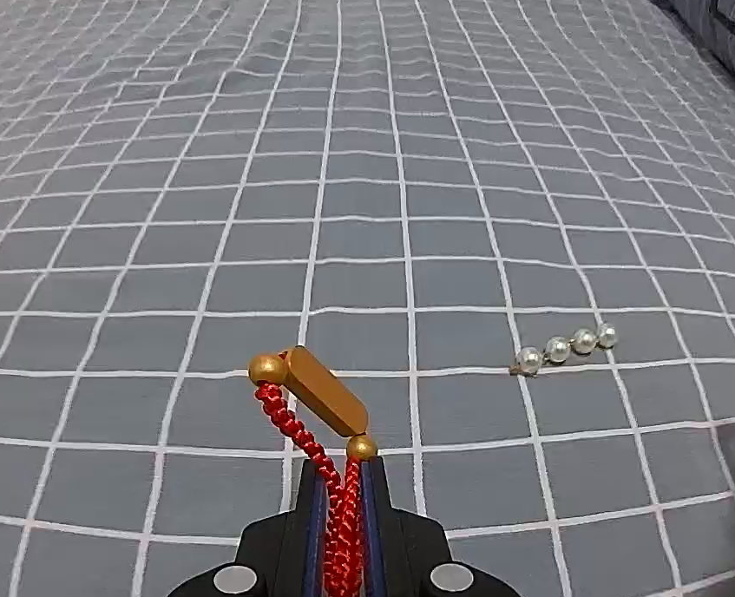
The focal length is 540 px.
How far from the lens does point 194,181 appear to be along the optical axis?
32.6 centimetres

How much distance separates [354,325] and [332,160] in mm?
149

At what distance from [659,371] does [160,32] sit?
608mm

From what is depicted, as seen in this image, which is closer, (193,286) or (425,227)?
(193,286)

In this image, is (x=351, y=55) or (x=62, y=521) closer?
(x=62, y=521)

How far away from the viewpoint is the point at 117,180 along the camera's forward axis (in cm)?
32.6

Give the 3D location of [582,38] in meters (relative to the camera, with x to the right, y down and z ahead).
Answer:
(0.286, -0.350, 0.609)

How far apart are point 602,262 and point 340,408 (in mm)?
233

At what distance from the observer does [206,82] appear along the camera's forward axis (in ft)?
1.44

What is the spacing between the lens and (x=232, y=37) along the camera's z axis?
1.712 feet

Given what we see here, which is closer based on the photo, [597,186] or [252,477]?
[252,477]

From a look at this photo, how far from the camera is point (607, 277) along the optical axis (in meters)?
0.28

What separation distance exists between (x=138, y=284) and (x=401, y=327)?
0.14 meters

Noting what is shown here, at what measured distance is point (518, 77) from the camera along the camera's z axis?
1.624ft

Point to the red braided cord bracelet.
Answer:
(336, 521)

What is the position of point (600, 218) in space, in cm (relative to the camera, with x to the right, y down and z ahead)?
(15.4, -5.6, 32.8)

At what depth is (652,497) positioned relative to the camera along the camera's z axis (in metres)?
0.19

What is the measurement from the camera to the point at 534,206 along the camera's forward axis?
0.33 metres
